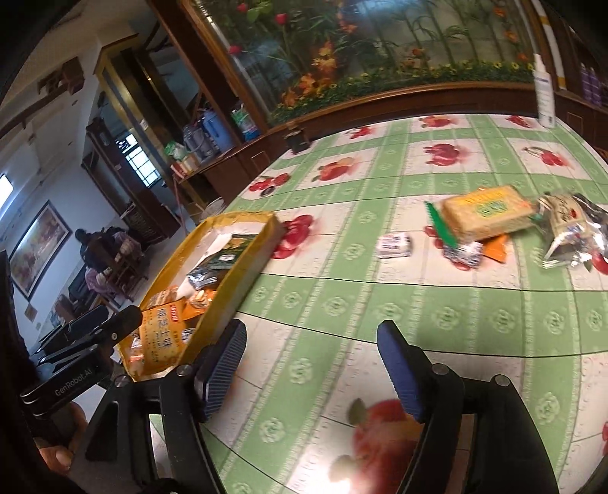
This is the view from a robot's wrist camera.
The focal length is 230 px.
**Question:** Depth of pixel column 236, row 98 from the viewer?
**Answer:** 1.338m

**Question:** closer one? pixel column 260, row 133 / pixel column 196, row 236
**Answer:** pixel column 196, row 236

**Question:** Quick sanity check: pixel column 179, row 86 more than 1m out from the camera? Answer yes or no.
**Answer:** yes

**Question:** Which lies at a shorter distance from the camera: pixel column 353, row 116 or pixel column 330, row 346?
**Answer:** pixel column 330, row 346

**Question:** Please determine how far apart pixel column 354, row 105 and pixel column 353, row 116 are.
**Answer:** 0.068m

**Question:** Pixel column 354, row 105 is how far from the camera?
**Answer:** 1.002m

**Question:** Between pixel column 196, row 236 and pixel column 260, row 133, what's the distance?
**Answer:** 1.255m

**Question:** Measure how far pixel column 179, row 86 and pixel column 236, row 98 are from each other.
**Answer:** 2.506m

